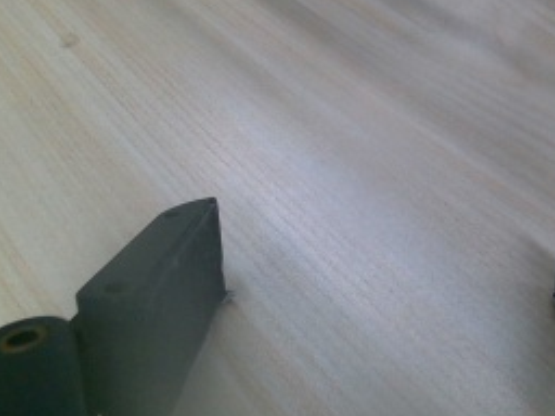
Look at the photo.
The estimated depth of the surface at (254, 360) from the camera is 10.1 centimeters.
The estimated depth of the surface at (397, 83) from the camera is 13.1 centimeters.
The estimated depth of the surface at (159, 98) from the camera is 13.9 centimeters.
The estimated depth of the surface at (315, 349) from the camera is 10.0 centimeters.
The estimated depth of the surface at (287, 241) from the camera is 11.2 centimeters.
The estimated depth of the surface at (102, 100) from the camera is 14.2 centimeters.
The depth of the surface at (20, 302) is 11.5 centimeters.
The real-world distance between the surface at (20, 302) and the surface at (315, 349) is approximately 6.7 centimeters.
